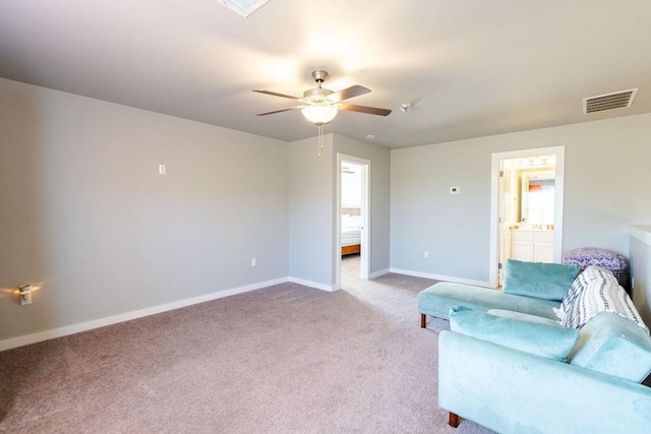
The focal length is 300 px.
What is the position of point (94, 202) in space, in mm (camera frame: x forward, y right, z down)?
(3205, -2490, -153)

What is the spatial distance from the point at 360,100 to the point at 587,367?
2.78 metres

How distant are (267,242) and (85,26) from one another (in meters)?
3.47

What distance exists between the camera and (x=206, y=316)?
3.57 metres

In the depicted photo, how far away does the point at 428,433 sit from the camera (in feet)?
5.68

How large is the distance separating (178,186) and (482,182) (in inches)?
180

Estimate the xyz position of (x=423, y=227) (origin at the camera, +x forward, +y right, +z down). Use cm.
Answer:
(552, 182, 19)

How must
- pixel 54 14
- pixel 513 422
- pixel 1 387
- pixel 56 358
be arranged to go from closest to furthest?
pixel 513 422, pixel 54 14, pixel 1 387, pixel 56 358

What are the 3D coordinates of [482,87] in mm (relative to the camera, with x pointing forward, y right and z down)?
(2859, 1508, -1240)

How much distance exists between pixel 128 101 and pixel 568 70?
423 centimetres

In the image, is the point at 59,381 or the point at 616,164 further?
the point at 616,164

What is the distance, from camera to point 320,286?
15.7ft

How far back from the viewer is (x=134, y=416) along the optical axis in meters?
1.88

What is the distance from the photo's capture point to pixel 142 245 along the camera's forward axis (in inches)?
140

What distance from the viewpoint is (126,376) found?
7.56 ft

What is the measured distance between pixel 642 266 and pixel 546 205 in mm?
3449

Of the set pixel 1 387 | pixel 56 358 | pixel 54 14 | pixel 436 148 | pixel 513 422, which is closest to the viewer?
pixel 513 422

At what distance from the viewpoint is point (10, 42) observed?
2092mm

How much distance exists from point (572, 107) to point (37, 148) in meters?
5.62

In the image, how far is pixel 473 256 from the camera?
4.96 metres

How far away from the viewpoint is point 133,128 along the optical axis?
11.3ft

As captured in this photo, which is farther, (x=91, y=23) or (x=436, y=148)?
(x=436, y=148)

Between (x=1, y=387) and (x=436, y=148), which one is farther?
(x=436, y=148)
